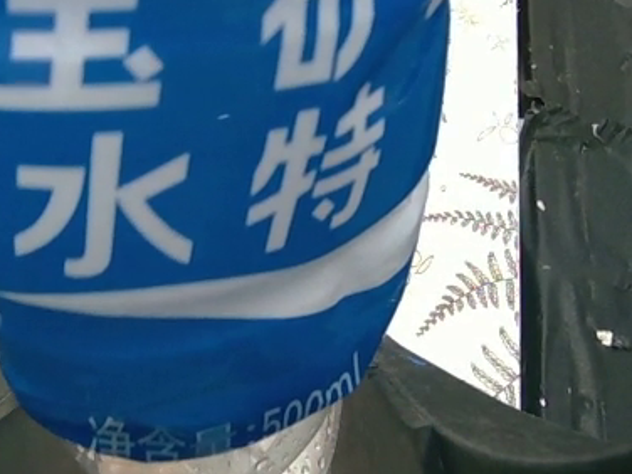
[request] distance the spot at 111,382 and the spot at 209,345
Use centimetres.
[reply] roughly 1.0 centimetres
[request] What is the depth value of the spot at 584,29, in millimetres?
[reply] roughly 315 millimetres
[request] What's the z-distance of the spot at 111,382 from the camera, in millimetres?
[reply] roughly 61 millimetres
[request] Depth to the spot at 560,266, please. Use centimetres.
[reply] roughly 24.9 centimetres
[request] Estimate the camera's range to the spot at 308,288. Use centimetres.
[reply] roughly 6.3 centimetres
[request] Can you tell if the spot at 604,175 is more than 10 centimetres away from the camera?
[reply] yep
